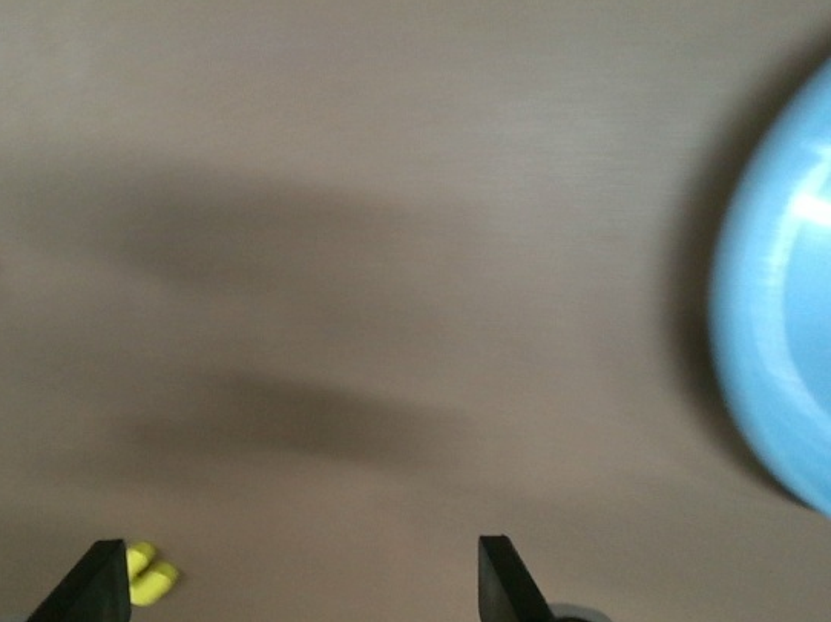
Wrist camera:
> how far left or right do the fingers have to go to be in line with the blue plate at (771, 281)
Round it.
Around 16cm to the right.
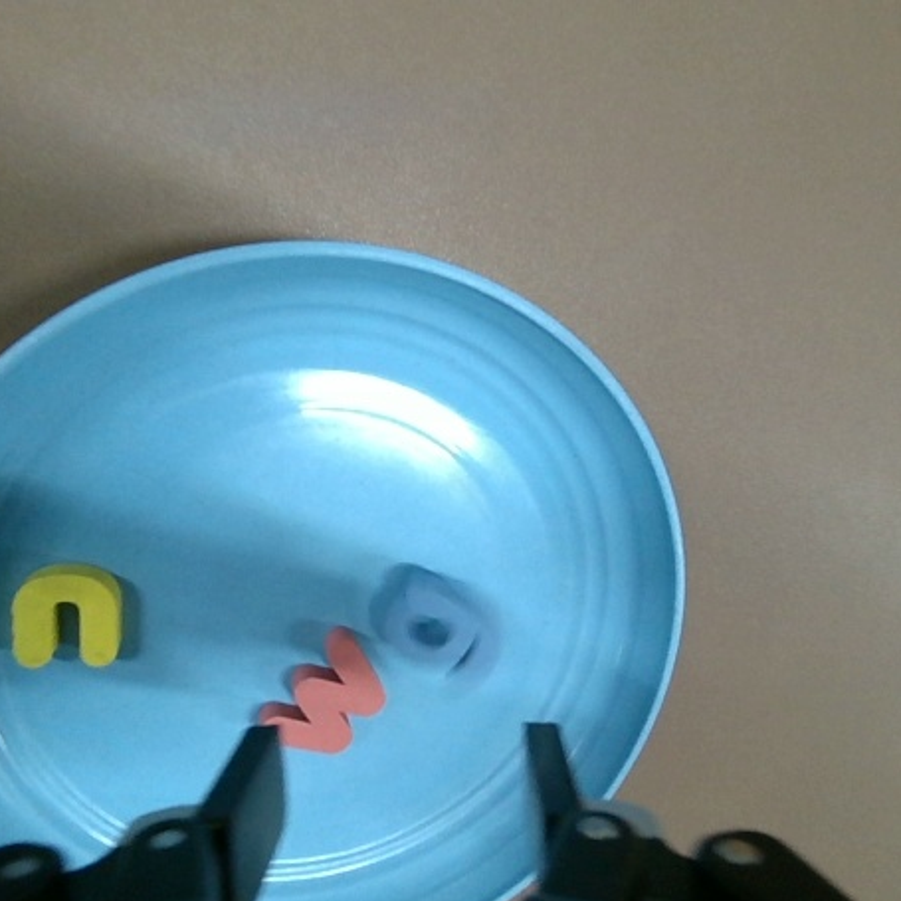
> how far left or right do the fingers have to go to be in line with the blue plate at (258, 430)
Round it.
Around 4cm to the left.
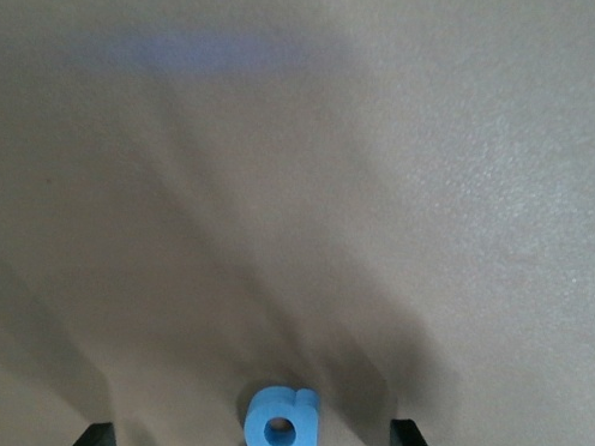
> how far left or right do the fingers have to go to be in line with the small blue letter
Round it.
Around 1cm to the right.
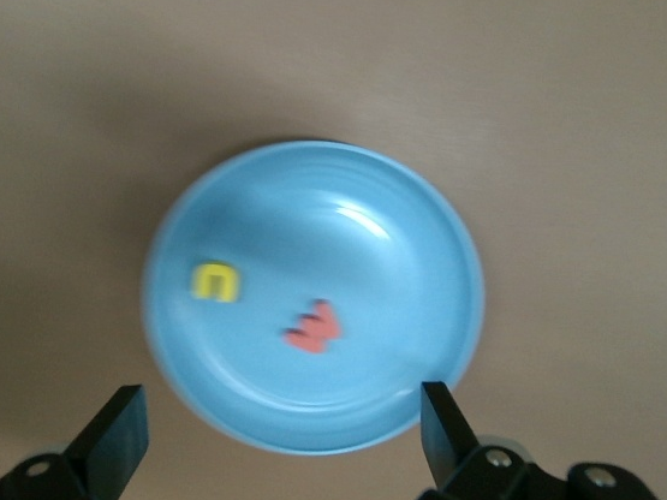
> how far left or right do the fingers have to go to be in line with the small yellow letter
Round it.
Around 5cm to the left.
